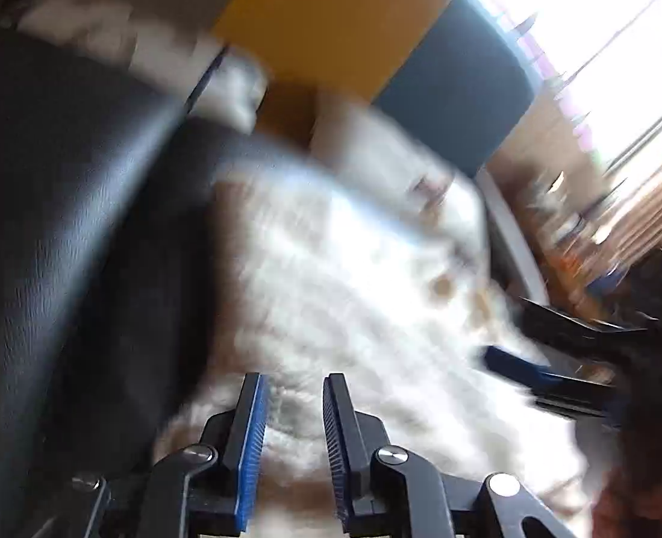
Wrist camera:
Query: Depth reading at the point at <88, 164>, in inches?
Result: 6.5 in
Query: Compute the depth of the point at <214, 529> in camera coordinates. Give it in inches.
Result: 2.3 in
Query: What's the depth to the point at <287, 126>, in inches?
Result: 29.1 in
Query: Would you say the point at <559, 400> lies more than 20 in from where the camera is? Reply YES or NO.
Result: NO
